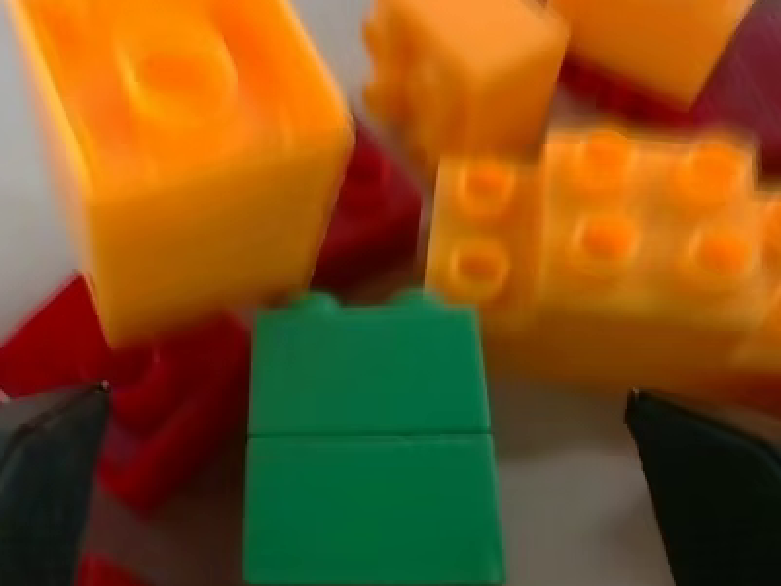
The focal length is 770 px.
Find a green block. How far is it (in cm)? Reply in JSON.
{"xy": [390, 370], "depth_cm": 10.3}
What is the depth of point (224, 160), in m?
0.089
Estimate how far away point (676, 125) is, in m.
0.133
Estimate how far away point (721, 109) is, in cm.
13.2
